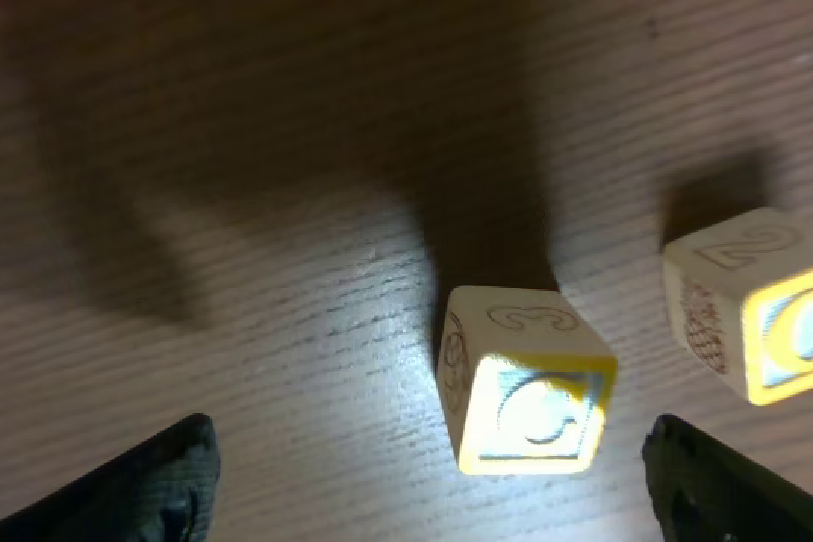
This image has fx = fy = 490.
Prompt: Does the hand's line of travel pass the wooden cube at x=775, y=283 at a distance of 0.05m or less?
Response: No

